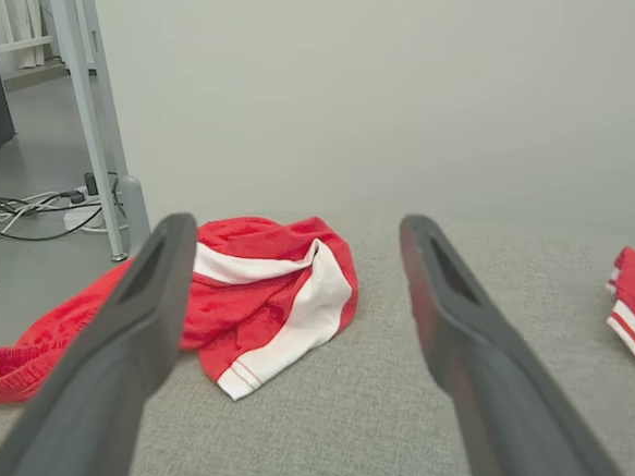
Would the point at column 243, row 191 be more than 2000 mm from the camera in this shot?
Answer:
No
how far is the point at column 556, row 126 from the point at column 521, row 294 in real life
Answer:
About 414 mm
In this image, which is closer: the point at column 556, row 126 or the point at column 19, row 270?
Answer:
The point at column 556, row 126
